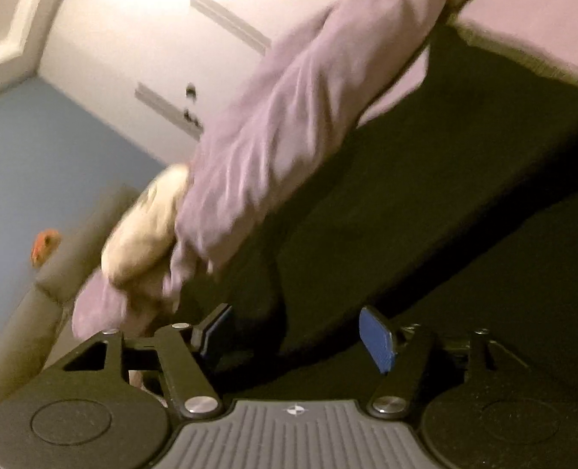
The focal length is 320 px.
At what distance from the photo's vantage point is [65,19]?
1.501m

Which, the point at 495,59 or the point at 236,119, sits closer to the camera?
the point at 495,59

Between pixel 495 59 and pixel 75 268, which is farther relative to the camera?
pixel 75 268

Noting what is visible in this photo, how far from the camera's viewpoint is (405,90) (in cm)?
36.0

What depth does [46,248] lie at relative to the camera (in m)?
1.196

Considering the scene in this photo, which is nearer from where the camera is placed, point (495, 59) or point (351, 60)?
point (495, 59)

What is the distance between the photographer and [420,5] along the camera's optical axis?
0.351m

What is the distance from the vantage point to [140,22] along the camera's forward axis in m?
1.606

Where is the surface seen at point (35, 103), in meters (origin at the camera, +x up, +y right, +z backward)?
(1.006, -1.943, -1.732)

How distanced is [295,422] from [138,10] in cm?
232.7

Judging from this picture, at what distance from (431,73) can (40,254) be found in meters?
1.604

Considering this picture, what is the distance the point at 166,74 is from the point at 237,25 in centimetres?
60.1

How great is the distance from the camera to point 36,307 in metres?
1.036

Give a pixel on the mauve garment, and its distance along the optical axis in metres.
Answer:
[291,110], 0.456 metres

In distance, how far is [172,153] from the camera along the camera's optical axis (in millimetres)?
2351

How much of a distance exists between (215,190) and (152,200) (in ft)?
0.550

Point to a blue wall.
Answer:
(13, 187)

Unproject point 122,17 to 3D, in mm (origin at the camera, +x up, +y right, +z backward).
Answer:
(1446, -1118, -1563)

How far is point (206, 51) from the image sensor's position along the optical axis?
178.4 cm
